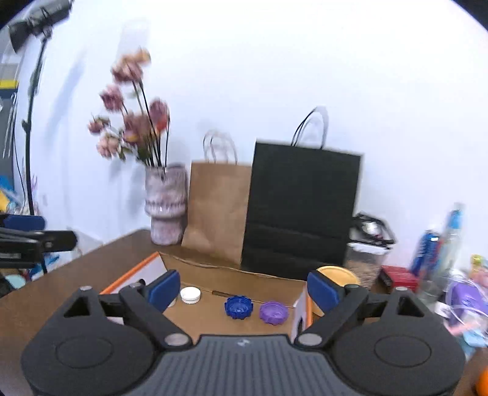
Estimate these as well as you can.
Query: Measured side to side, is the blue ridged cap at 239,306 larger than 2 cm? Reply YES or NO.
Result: YES.
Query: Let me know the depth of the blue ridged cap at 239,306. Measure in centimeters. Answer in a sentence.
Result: Seen from the camera, the blue ridged cap at 239,306 lies at a depth of 39.8 cm.
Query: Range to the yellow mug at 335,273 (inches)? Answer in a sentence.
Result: In camera coordinates, the yellow mug at 335,273 has a depth of 17.6 in.
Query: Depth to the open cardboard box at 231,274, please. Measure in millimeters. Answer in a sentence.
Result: The z-distance from the camera to the open cardboard box at 231,274 is 449 mm.
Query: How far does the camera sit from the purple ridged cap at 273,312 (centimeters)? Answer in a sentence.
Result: The purple ridged cap at 273,312 sits 39.4 cm from the camera.
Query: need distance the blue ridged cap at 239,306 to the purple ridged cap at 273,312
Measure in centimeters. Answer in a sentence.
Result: Between the blue ridged cap at 239,306 and the purple ridged cap at 273,312, the distance is 6.3 cm.
